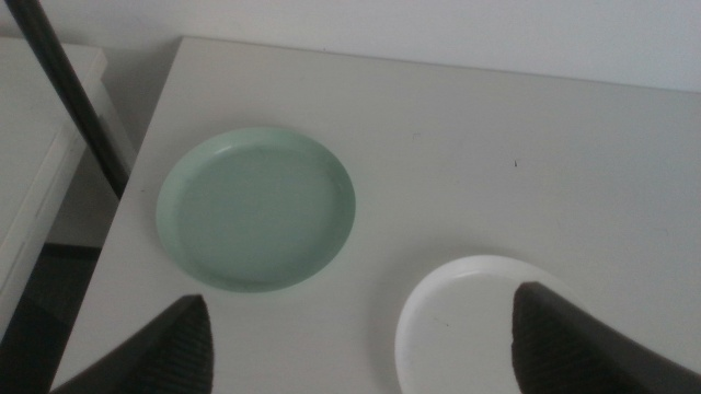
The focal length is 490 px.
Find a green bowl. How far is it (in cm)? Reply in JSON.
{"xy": [255, 208], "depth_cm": 48.6}
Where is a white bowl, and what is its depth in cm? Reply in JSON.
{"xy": [481, 322], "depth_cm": 44.0}
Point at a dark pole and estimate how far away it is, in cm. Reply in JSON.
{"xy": [70, 93], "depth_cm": 39.9}
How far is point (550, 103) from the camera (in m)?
0.599
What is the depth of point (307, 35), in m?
0.606
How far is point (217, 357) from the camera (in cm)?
41.0
